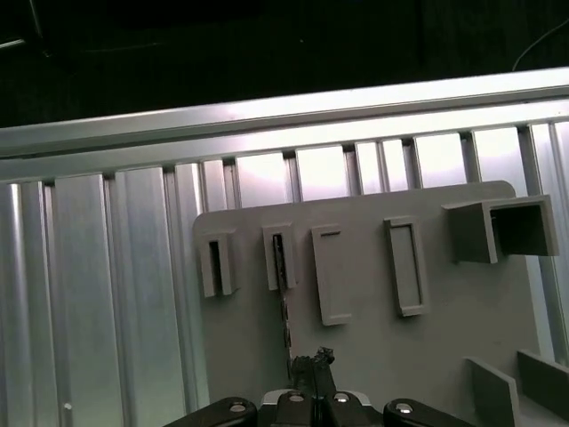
From where this photo was taken, how far away is the spot at pixel (360,292)? Use cm. Format: JSON

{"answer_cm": 21.9}

I'm wondering how far the spot at pixel (108,414) is from the spot at pixel (144,182). Use cm. Format: JSON

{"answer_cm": 14.8}

What's the z-distance of the spot at pixel (36,262) from the camera? Use cm. Format: JSON

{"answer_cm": 22.2}

From where this photo was taken, how far away is the spot at pixel (108,414)? Use cm. Format: JSON

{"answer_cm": 21.8}

Depth estimate for the spot at pixel (419,292), please. Use cm. Format: JSON

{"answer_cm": 20.9}

Report the depth value at the spot at pixel (89,400). Use cm. Format: JSON

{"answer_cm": 21.9}

I'd like to know the distance between the spot at pixel (360,292) and the spot at pixel (89,400). Use cm. Format: JSON

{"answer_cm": 18.3}

is the spot at pixel (144,182) further away than 40 cm from cam
Format: JSON

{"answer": false}

